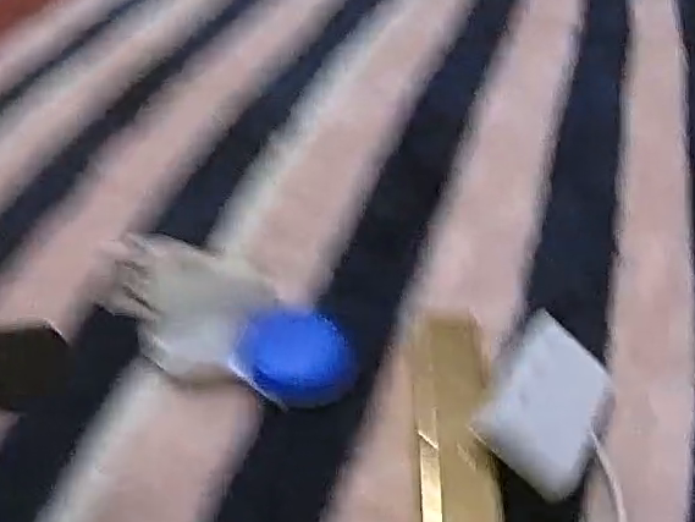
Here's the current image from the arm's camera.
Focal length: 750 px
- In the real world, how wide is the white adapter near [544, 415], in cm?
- About 3.3 cm
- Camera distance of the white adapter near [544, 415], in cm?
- About 18.7 cm
